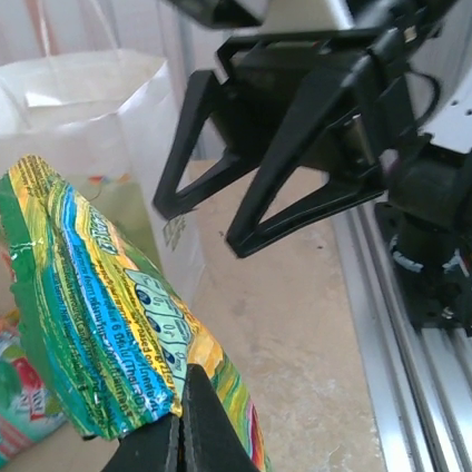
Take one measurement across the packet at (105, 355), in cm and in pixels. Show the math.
Real span ≈ 3.3 cm
Endpoints: (56, 396), (177, 296)
Span in pixels = √((177 - 56)² + (396 - 296)²) = 157 px
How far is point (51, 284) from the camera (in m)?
0.09
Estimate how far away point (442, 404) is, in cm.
38.9
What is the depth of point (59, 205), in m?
0.10
